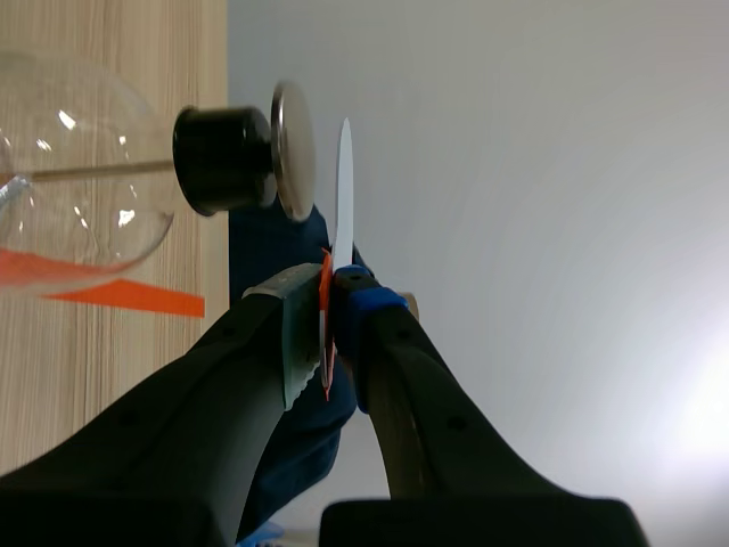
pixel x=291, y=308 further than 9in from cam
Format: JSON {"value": false}
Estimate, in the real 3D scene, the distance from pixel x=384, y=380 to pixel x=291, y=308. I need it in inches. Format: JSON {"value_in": 1.2}
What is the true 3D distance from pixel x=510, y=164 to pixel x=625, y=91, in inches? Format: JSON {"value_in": 9.4}
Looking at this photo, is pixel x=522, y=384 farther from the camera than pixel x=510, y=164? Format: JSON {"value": true}
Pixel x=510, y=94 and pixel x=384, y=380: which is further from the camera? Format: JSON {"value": "pixel x=510, y=94"}
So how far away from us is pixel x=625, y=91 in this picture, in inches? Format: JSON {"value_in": 32.4}
